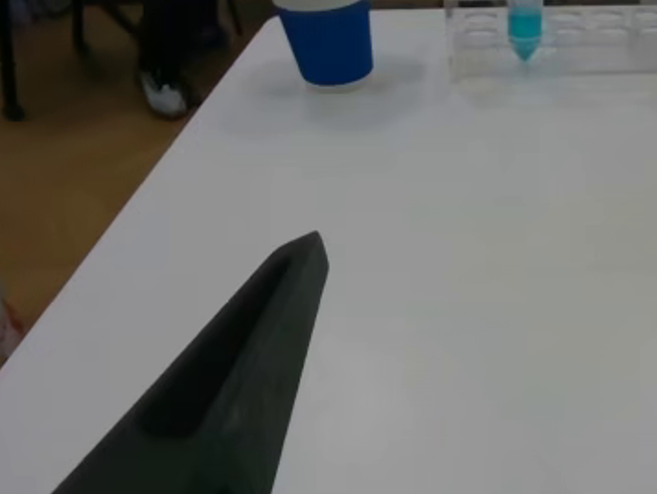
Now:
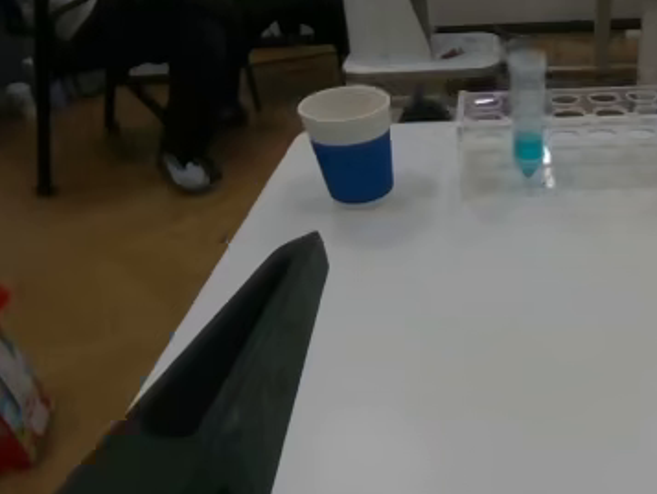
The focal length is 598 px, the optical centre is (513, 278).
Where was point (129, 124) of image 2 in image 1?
[101, 45]
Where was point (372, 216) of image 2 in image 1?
[349, 100]
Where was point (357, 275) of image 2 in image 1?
[330, 158]
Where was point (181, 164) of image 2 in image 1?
[157, 86]
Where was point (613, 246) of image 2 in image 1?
[620, 132]
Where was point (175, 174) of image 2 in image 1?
[151, 96]
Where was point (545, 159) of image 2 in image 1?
[544, 39]
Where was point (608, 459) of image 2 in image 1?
[614, 348]
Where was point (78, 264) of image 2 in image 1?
[49, 189]
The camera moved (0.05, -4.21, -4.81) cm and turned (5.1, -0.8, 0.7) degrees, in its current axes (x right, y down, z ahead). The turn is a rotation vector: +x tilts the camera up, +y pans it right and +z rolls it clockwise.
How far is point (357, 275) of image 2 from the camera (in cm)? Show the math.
Same point in image 1: (330, 158)
Lens distortion: small
Without the rotation = (330, 158) rotated by (-5.1, 0.8, -0.7) degrees = (340, 215)
Shift in y = 215 - 275 = -60 px
Pixels from centre = 215 - 278 = -63 px
Depth = (focal length * move down - pixels from centre * move ahead) / shift = (598 * (-4.21) - (-63) * (-4.81)) / (-60) = (-2517.58 - 303.03) / (-60) = -2820.61 / (-60) = 47.0 cm
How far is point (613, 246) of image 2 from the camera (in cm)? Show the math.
Same point in image 1: (620, 132)
Lens distortion: small
Without the rotation = (620, 132) rotated by (-5.1, 0.8, -0.7) degrees = (625, 186)
Shift in y = 186 - 246 = -60 px
Pixels from centre = 186 - 278 = -92 px
Depth = (focal length * move down - pixels from centre * move ahead) / shift = (598 * (-4.21) - (-92) * (-4.81)) / (-60) = (-2517.58 - 442.52) / (-60) = -2960.1 / (-60) = 49.3 cm
